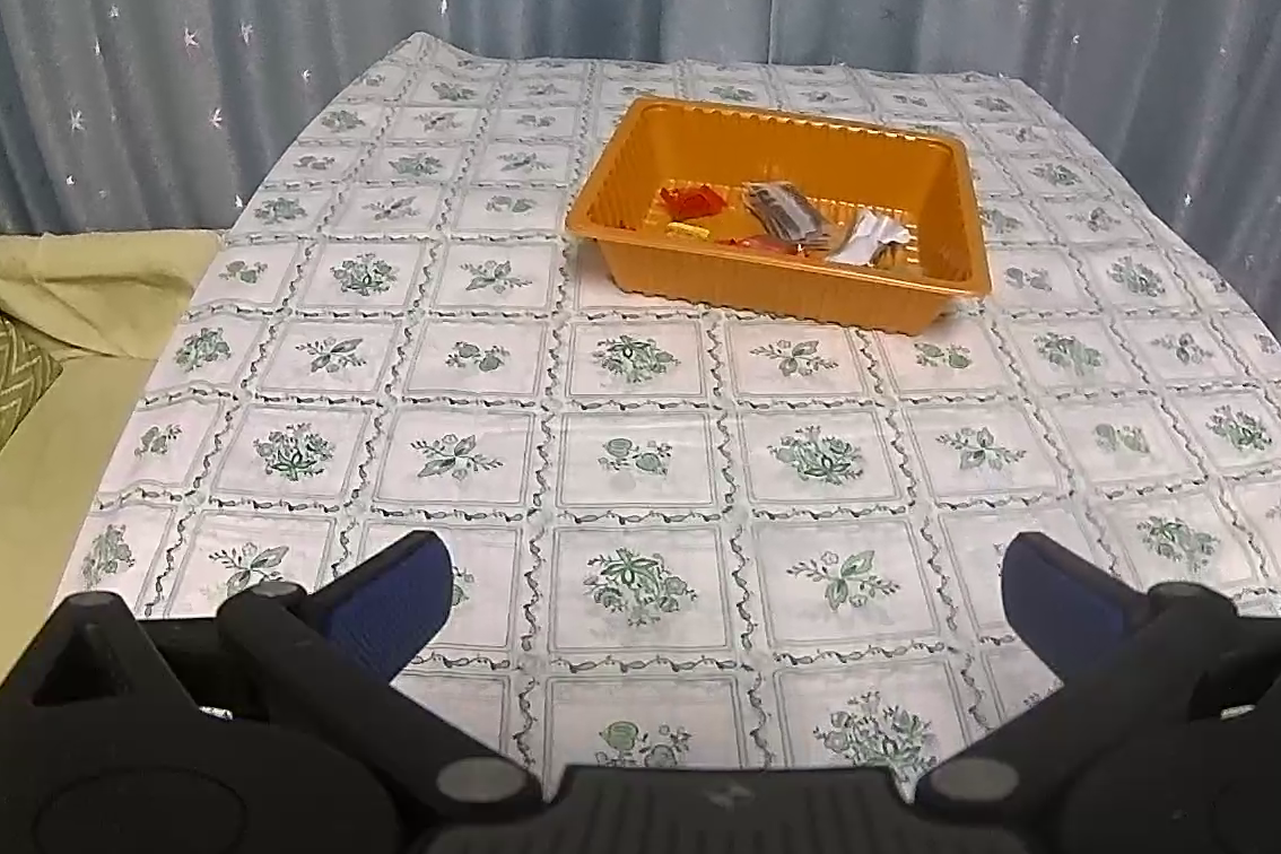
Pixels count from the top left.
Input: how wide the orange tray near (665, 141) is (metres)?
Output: 0.276
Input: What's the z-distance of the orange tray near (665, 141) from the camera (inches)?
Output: 27.1
